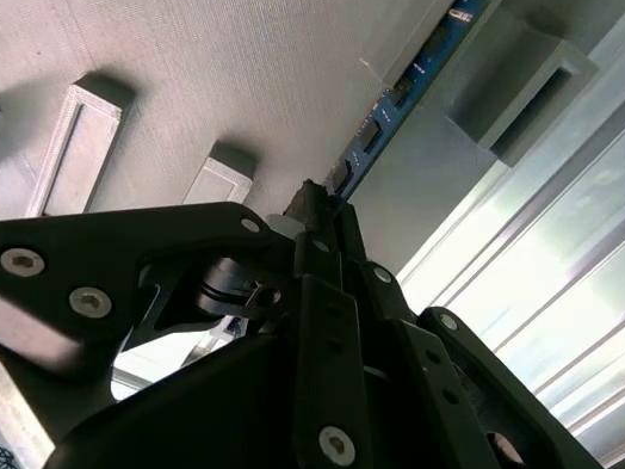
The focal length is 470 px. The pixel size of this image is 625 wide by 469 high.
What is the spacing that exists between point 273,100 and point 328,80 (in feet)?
0.063

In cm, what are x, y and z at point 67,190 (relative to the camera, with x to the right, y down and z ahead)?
(-8.6, -1.6, 16.1)

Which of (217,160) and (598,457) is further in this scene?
(598,457)

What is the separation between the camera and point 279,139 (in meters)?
0.164

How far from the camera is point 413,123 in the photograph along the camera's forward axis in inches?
6.44

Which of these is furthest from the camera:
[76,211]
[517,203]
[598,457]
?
[598,457]

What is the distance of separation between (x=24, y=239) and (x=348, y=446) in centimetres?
6.4

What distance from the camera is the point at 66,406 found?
66 millimetres

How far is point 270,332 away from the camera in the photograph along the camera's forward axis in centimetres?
9.6

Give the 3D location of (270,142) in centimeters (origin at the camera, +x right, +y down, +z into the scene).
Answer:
(-1.5, -3.2, 16.5)

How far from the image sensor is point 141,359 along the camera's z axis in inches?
8.90

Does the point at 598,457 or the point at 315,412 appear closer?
the point at 315,412

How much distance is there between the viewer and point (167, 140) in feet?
0.534

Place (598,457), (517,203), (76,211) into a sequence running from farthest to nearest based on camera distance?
(598,457), (517,203), (76,211)

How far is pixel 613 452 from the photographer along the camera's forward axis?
271 mm

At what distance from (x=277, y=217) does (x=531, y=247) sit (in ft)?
0.385

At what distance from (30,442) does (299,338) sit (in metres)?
0.044

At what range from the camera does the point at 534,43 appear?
0.464 ft

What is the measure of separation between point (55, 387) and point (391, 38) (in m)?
0.128

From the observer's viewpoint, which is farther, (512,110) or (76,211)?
(76,211)

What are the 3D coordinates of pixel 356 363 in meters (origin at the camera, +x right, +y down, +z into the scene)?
(0.008, 0.023, 0.084)

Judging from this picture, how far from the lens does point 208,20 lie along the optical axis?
144 millimetres

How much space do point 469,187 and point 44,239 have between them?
14.3 centimetres
